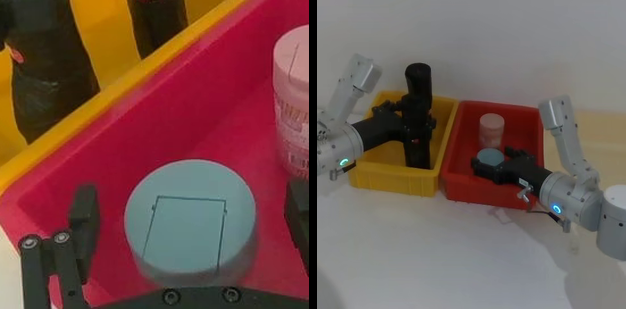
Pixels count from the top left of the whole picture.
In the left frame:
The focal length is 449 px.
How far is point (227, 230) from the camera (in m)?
0.158
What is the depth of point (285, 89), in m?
0.219
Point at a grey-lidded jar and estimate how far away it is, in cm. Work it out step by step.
Pixel: (191, 245)
Edge pixels: (124, 222), (256, 222)
Size in the image = 256 - 124 = 132 px
Physical size ≈ 4.9 cm
Distance = focal length * physical size / size in the image = 449 * 4.9 / 132 = 16.7 cm
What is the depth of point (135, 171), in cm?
25.0
